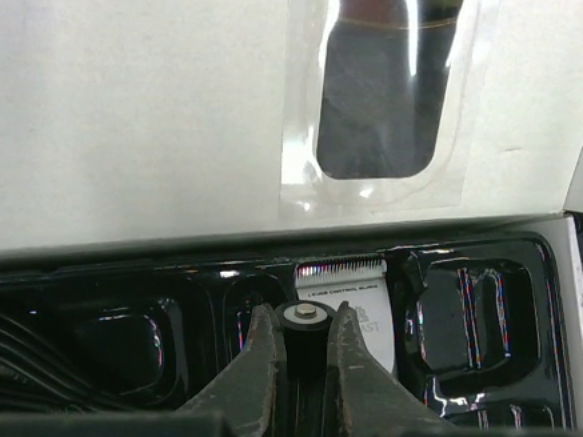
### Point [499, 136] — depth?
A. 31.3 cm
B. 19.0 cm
B.

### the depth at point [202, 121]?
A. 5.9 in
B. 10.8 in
A.

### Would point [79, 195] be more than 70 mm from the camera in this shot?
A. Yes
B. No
A.

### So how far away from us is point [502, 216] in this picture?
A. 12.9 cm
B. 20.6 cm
B.

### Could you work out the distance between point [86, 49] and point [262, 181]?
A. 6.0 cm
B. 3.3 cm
A.

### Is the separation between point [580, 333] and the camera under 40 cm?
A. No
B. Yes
B.

